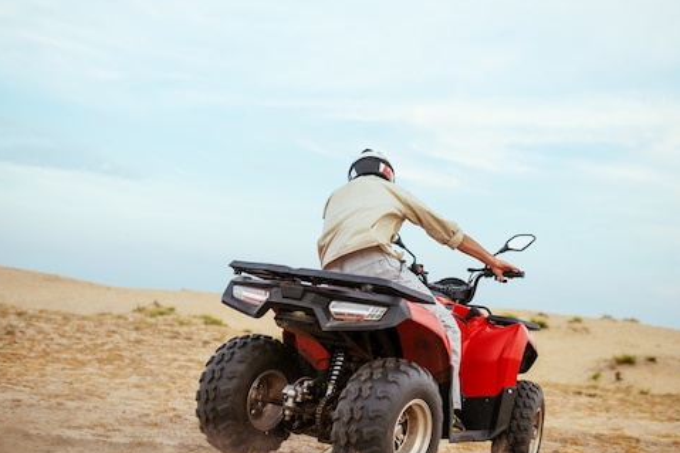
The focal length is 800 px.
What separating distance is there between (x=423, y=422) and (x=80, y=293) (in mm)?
28014

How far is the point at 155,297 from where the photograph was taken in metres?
32.7

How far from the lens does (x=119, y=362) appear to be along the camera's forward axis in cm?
1281

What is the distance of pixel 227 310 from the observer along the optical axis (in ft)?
106

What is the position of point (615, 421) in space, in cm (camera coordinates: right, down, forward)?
(405, 286, 1178)

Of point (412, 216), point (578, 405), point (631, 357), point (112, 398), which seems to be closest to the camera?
point (412, 216)

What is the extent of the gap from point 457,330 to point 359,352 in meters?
0.71

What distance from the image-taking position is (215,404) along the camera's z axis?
17.8ft

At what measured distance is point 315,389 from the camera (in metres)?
5.36

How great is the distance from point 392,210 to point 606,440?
536cm

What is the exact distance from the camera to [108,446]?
19.8 ft

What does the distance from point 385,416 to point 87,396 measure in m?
5.35

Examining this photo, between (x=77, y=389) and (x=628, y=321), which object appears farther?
(x=628, y=321)

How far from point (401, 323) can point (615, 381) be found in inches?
699

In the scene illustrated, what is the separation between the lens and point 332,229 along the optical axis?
5.51 m

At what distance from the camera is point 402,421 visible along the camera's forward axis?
16.7ft

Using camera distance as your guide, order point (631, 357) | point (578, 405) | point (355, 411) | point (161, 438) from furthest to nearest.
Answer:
1. point (631, 357)
2. point (578, 405)
3. point (161, 438)
4. point (355, 411)

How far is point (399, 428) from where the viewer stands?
5.01 meters

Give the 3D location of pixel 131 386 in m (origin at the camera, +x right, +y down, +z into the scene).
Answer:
(-2.70, 2.07, 10.41)

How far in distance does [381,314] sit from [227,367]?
4.19 ft

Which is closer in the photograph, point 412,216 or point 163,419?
point 412,216

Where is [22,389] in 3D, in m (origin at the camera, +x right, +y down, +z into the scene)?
(-3.48, 1.79, 8.82)

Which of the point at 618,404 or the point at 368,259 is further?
the point at 618,404
